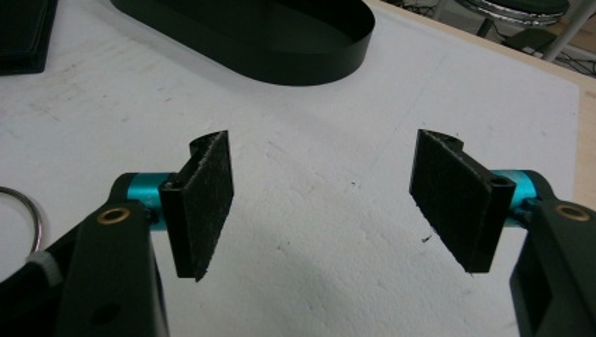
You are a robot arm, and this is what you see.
The photo places the spot at (277, 70) at a depth of twenty-four centimetres.
In this image, the spot at (217, 49) is behind the spot at (385, 275) by roughly nine centimetres.
The spot at (569, 230) is at a depth of six centimetres.
The spot at (357, 97) is at a depth of twenty-five centimetres.
The range from the camera to the spot at (496, 148) is twenty-three centimetres.
The spot at (401, 190) lies at roughly nineteen centimetres from the camera.
The actual distance between the spot at (277, 70) and the spot at (401, 190) is close to thirteen centimetres.
